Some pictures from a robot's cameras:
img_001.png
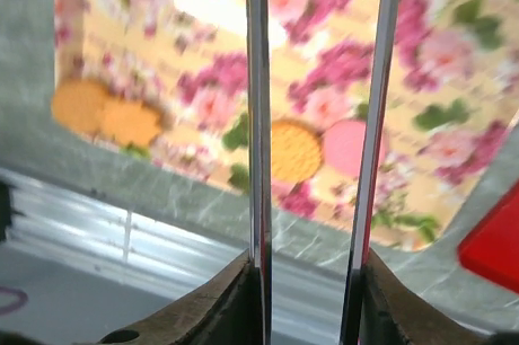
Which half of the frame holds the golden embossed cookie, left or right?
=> left
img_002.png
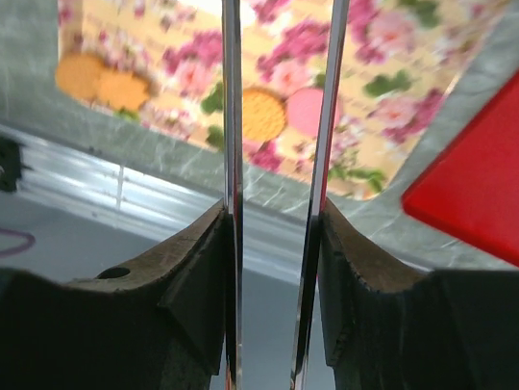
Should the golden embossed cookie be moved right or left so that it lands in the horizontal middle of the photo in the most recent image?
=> right
